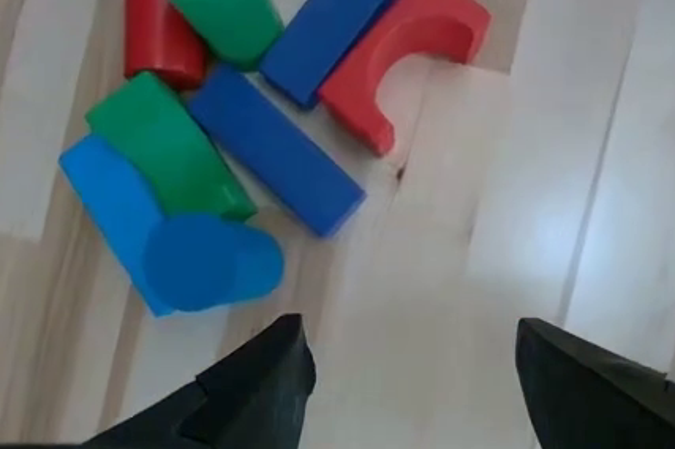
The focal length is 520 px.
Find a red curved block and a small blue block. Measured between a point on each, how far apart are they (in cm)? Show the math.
Red curved block: at (435, 22), depth ≈ 18.3 cm
Small blue block: at (236, 114), depth ≈ 19.7 cm
Difference across the image ≈ 8.0 cm
Depth difference = 19.7 − 18.3 = 1.4 cm
Straight-line distance = √(difference across the image² + depth difference²) = √(8.0² + 1.4²) = 8.1 cm
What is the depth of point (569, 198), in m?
0.203
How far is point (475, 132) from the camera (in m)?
0.206
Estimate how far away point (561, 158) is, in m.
0.204
